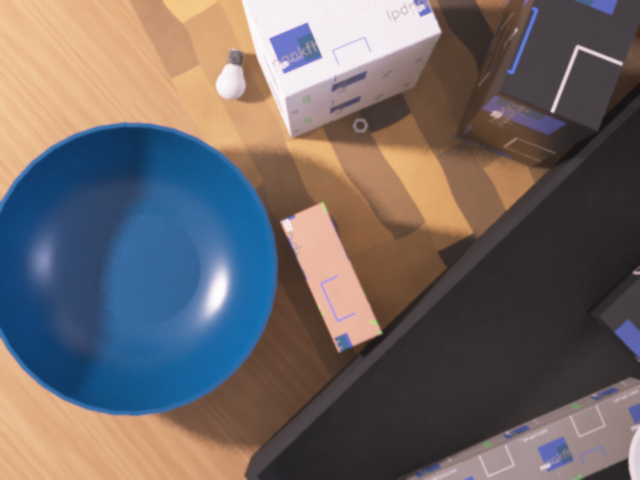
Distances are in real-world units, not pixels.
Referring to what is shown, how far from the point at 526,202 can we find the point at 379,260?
121 mm

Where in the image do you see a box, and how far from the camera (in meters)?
(339, 53), 0.596 meters

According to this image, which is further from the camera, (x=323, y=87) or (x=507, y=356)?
(x=507, y=356)

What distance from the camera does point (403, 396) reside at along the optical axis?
0.756m

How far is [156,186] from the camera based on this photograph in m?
0.754

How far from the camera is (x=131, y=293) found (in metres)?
0.757

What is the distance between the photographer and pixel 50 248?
0.747 metres

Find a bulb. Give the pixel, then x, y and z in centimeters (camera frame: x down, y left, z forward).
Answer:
(232,76), at (-11.6, 6.2, 74.7)

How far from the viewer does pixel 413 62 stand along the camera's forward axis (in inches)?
25.92

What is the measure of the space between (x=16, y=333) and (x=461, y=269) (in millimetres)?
301

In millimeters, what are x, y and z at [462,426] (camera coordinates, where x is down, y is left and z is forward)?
(134, -102, 755)

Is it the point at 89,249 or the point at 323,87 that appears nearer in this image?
the point at 323,87

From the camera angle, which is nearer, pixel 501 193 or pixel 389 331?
pixel 389 331

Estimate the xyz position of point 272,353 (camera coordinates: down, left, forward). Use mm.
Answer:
(82, 34, 760)

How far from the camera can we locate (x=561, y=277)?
0.759 m

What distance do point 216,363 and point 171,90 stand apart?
0.201 m

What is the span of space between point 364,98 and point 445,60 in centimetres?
8.4

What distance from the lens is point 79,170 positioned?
73.5 cm

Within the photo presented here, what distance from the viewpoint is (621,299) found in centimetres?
71.7
